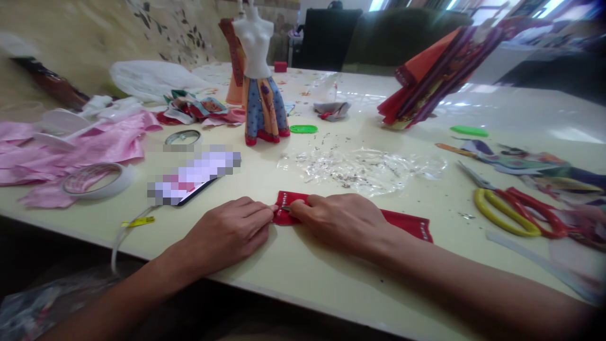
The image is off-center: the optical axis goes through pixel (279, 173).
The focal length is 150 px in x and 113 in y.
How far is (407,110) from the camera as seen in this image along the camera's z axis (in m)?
0.377

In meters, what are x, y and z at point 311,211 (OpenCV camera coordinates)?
(0.037, 0.058, 0.170)

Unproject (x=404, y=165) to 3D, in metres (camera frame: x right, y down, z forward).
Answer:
(0.275, -0.023, 0.325)

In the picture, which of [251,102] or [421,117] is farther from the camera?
[421,117]

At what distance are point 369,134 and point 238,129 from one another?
0.369 metres

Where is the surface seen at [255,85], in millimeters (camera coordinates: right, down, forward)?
(-43, -204, 257)

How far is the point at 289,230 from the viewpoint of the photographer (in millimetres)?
228

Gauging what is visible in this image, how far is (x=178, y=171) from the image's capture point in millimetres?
270

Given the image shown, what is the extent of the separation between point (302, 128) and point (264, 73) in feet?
0.648

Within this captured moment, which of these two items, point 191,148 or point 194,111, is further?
point 194,111

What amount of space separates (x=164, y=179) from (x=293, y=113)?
17.10 inches

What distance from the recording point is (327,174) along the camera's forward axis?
0.978 feet

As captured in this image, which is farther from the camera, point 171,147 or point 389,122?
point 389,122

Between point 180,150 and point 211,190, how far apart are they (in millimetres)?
190

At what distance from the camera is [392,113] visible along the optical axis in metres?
0.398

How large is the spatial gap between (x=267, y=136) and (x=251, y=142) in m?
0.045

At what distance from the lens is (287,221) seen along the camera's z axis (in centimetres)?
23.3

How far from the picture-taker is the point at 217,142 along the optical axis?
374 millimetres

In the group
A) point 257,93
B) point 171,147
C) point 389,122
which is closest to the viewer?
point 257,93

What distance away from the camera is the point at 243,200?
8.02 inches

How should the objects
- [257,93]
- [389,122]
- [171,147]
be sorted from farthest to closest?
[389,122] > [171,147] > [257,93]

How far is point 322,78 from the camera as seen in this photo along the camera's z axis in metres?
0.739

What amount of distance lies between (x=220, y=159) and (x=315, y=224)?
238 mm
